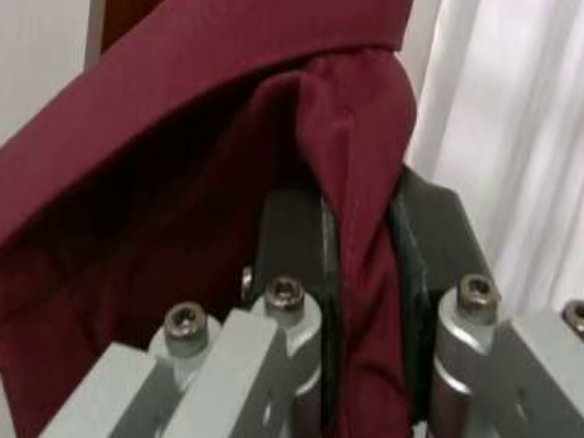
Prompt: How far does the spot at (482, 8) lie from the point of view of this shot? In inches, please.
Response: 19.3 in

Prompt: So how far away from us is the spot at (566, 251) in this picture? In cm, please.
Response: 42.4 cm

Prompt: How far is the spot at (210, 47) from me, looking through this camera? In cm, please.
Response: 12.2 cm

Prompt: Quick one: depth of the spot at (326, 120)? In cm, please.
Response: 11.1 cm

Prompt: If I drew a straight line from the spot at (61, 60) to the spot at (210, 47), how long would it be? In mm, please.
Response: 350 mm

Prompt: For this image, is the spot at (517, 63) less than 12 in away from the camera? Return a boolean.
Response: False

